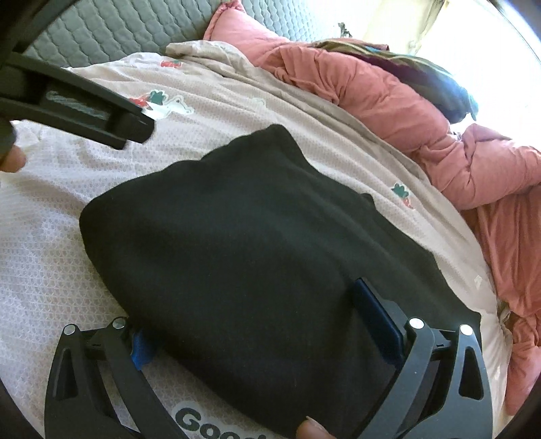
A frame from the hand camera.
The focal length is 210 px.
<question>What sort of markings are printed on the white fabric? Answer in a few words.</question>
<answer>small colourful pictures and lettering</answer>
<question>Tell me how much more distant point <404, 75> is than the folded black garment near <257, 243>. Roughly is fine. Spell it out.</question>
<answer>twenty-four centimetres</answer>
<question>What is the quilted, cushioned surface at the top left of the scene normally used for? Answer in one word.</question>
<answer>sleeping</answer>
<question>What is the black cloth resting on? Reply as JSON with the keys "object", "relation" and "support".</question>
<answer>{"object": "black cloth", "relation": "on", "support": "white printed fabric"}</answer>
